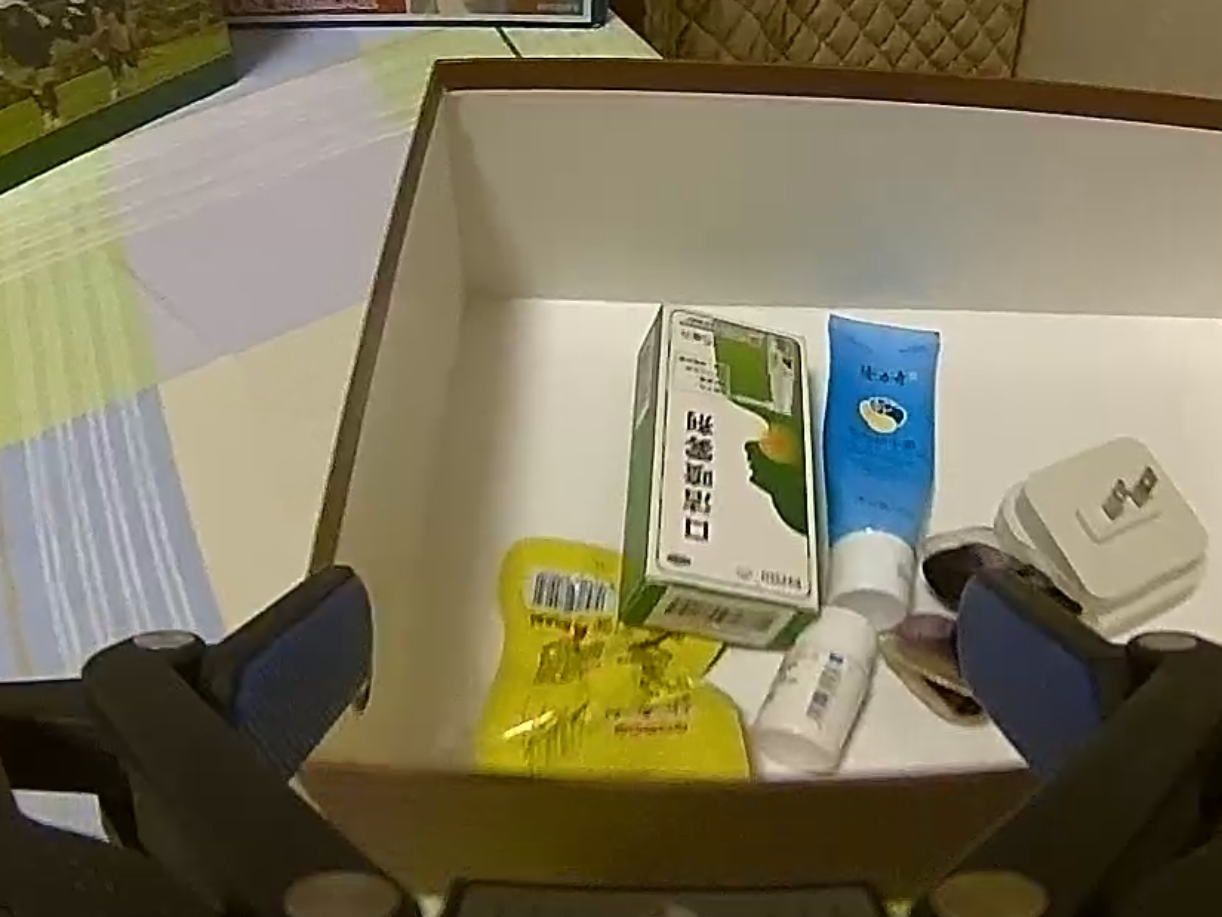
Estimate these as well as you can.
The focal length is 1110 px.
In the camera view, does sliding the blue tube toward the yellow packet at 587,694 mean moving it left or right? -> Left.
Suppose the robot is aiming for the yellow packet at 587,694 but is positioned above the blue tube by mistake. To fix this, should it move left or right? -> Left.
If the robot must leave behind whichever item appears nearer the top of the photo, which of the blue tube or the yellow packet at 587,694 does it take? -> The yellow packet.
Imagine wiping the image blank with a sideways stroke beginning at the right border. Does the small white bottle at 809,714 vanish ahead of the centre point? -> Yes.
